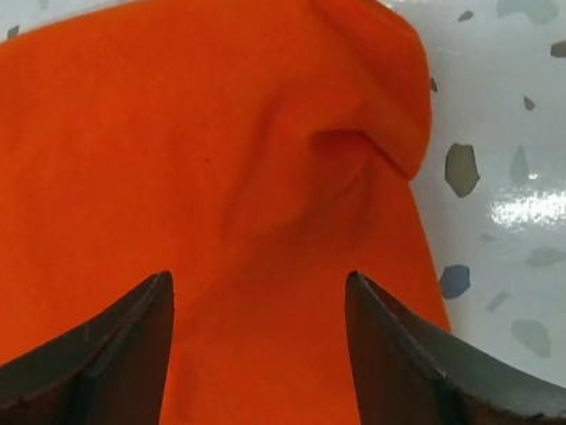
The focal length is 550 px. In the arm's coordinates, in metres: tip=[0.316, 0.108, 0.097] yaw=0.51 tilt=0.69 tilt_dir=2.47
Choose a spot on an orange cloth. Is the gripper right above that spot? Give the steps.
Orange cloth: at (228, 136)
Going straight down, the gripper lands at: (304, 235)
Error right in the image ≈ -0.027 m
Error up in the image ≈ 0.035 m
Image right, in the arm's axes = (cos(yaw), sin(yaw)) = (cos(0.51), sin(0.51)) = (0.873, 0.488)
Image up, in the arm's axes = (-sin(yaw), cos(yaw)) = (-0.488, 0.873)
Move = error right * image right + error up * image up = -0.027 * (0.873, 0.488) + 0.035 * (-0.488, 0.873) = (-0.041, 0.017) m
New position = tip + move = (0.316, 0.108) + (-0.041, 0.017) = (0.275, 0.125) m
Distance to move = sqrt((-0.041)^2 + 0.017^2) = 0.044 m
Lined up (within 0.02 m)? 0.044 >= 0.02, so no
